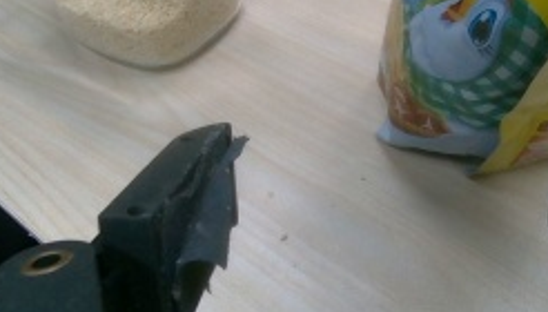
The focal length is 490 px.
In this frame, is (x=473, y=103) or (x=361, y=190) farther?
(x=361, y=190)

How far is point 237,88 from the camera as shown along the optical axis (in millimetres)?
221

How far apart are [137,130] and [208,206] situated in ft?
0.439

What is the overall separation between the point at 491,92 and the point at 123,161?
0.147 metres

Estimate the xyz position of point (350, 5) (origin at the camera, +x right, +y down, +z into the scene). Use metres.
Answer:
(0.041, -0.079, 0.248)

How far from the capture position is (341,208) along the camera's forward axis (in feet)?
0.578

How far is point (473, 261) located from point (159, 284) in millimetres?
119

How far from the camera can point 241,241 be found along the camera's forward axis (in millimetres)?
175

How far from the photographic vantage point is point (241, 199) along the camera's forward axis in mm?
185

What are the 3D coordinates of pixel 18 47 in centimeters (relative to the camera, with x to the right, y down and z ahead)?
(-12.7, -5.5, 26.1)

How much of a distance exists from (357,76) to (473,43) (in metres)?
0.110

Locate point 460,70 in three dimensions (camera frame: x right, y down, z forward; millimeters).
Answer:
(46, -21, 115)

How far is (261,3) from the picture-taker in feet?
0.845

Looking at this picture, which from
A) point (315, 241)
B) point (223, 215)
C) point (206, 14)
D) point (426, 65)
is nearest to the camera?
point (223, 215)

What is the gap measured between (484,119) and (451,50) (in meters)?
0.023

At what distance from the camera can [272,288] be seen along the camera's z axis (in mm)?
163

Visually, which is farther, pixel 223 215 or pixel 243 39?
pixel 243 39

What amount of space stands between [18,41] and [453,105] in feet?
0.753

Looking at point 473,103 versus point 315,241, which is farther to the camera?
point 315,241

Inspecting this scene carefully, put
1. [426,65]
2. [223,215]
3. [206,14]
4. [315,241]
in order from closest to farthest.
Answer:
1. [223,215]
2. [426,65]
3. [315,241]
4. [206,14]

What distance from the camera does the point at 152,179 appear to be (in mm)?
79

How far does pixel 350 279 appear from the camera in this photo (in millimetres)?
160

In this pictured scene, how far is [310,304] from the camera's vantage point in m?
0.158
